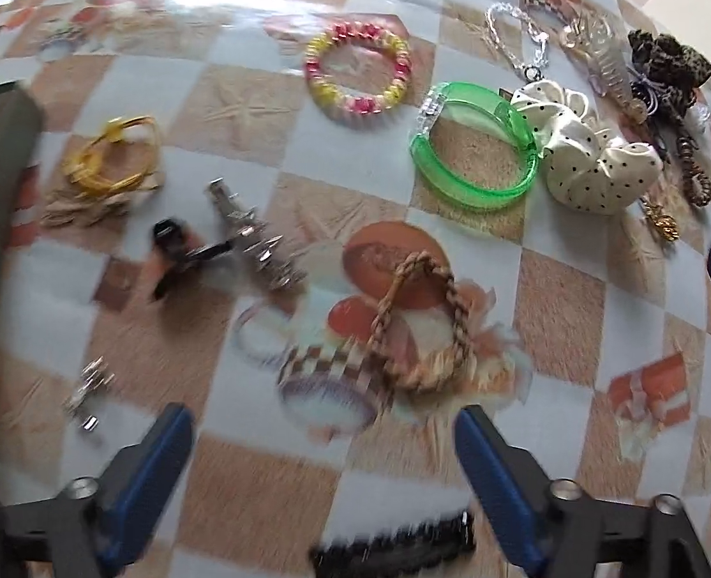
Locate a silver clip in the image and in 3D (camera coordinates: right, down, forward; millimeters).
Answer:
(254,244), at (-45, -20, 173)

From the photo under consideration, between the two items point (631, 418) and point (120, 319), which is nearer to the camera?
point (120, 319)

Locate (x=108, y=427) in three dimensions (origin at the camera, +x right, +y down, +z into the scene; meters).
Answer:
(-0.113, 0.064, 0.148)

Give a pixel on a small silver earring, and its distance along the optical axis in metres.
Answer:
(89, 394), 0.149 metres

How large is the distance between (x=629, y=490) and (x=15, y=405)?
1.184 ft

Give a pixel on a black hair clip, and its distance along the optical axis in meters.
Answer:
(392, 557), 0.151 meters

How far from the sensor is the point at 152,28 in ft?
0.64

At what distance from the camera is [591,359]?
0.635ft

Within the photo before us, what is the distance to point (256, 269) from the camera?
17.3cm

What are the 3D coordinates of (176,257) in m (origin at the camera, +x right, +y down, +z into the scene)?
(-0.076, -0.014, 0.157)

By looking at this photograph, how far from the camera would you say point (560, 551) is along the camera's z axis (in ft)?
0.18

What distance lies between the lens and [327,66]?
20.4cm

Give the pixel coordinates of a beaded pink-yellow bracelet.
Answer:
(360, 68)

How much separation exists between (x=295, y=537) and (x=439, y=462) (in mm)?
75

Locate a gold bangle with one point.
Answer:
[117,161]

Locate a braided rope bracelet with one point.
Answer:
[424,330]

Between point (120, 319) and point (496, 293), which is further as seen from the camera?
point (496, 293)

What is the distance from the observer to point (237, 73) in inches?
7.65

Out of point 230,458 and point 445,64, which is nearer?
point 230,458

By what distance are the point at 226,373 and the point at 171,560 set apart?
0.324ft

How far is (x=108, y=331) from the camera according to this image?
0.515 feet

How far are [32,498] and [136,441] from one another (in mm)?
80

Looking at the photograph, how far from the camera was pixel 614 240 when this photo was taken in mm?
213
